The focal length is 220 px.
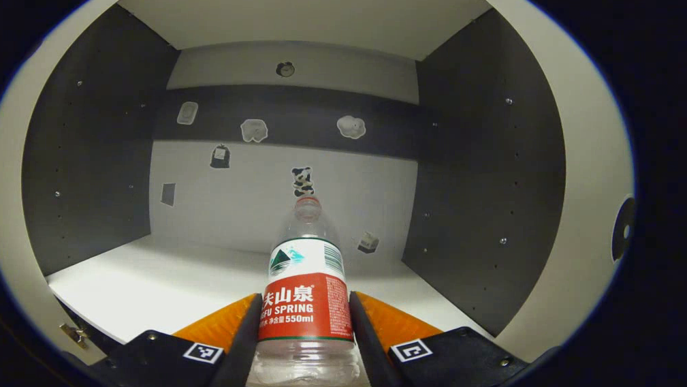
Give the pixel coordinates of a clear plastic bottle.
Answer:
(306, 297)

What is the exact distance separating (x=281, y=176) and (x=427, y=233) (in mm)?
263

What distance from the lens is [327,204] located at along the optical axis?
372mm

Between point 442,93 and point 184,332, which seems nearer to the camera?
point 184,332

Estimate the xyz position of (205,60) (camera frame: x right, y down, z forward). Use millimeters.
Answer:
(-258, -307, 291)

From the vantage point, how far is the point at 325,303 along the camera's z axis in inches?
4.32

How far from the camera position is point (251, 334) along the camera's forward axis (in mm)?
88

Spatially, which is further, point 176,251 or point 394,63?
point 394,63

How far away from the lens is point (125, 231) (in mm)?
225

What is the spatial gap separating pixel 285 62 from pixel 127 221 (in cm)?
44.0

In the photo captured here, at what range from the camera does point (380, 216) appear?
393 millimetres

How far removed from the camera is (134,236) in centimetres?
24.9

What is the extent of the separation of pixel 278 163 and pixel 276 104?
11.8 cm

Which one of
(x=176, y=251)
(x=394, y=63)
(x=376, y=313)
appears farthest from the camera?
(x=394, y=63)

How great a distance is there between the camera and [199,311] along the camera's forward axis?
0.15 meters

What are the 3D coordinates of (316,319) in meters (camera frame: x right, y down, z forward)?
(-0.011, 0.077, 0.099)

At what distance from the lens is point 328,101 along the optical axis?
35.1 centimetres

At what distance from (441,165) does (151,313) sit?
1.413 feet
